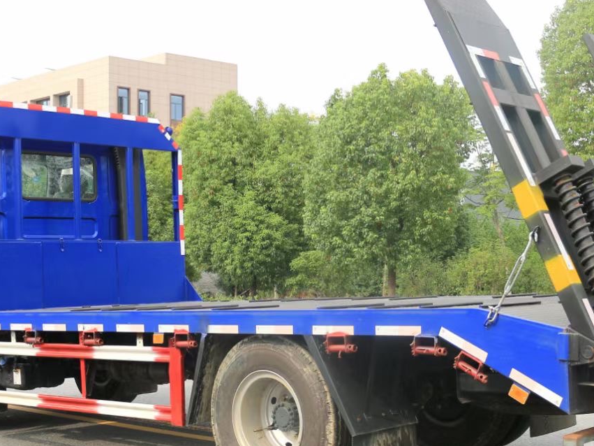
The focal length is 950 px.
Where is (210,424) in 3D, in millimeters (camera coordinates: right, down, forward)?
(-573, 1339, 6371)

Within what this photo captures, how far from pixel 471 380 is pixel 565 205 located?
1.10 m

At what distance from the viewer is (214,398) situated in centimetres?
618

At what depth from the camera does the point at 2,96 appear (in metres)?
68.0

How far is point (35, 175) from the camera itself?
916cm

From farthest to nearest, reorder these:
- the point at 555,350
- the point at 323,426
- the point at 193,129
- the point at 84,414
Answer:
the point at 193,129
the point at 84,414
the point at 323,426
the point at 555,350

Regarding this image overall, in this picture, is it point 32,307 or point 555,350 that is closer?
point 555,350

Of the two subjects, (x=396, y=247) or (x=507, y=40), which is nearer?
(x=507, y=40)

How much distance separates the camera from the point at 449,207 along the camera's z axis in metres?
24.9

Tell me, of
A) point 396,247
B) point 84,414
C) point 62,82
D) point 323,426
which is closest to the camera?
point 323,426

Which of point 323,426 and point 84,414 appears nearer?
point 323,426

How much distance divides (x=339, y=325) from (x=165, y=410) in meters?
1.84

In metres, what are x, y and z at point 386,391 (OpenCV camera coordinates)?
(0.53, 1.00, 5.66)

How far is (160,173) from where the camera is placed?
24960 mm

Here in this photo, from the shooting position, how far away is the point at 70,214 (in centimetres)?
938

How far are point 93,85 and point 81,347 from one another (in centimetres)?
5566

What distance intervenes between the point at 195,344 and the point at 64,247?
9.96 feet

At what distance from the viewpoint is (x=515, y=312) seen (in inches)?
203

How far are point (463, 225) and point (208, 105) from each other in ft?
130

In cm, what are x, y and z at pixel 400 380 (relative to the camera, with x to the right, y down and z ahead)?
(63, 95, 573)

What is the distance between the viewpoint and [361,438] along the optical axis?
5.48 m

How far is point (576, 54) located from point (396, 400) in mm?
17126

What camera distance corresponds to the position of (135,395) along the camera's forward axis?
8594 millimetres
